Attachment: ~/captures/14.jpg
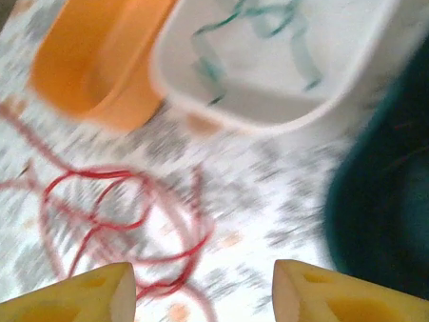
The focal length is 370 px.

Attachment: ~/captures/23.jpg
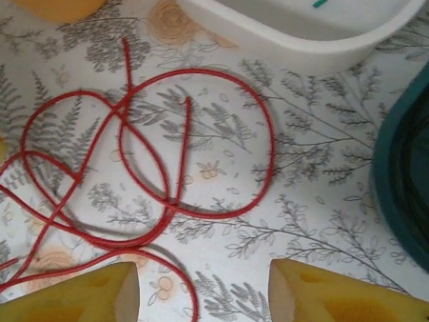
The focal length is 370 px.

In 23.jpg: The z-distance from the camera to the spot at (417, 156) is 8.3 in.
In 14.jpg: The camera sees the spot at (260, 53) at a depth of 12.3 in.
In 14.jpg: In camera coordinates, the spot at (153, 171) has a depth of 13.3 in.
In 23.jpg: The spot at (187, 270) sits 9.0 in from the camera.
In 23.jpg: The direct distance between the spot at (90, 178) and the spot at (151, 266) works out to 2.8 in.
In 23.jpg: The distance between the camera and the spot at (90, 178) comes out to 9.7 in.
